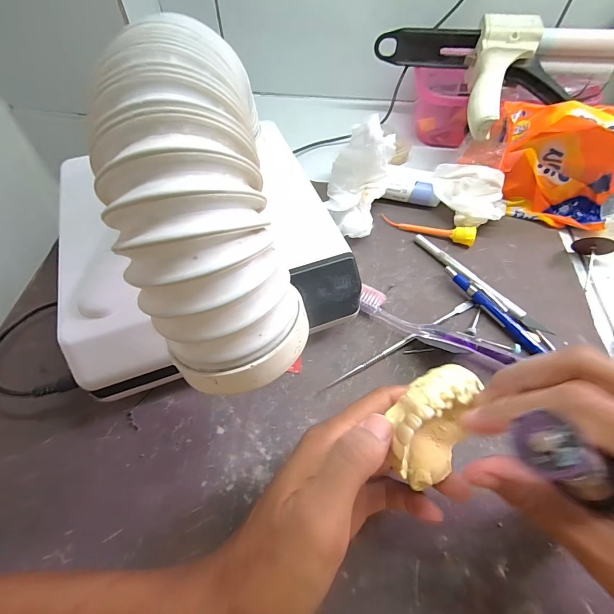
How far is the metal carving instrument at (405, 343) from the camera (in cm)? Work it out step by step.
Endpoints: (324, 391), (470, 303)
Actual size ≈ 13.6 cm
Size in the image = √((470 − 324)² + (391 − 303)²) = 170 px
Focal length ≈ 340 px
Depth = focal length × actual size / size in the image = 340 × 13.6 / 170 = 27.2 cm
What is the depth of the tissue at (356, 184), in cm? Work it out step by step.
Endpoints: (375, 114), (344, 236)
Actual size ≈ 11.4 cm
Size in the image = √((375 − 344)² + (236 − 114)²) = 126 px
Depth = focal length × actual size / size in the image = 340 × 11.4 / 126 = 30.8 cm
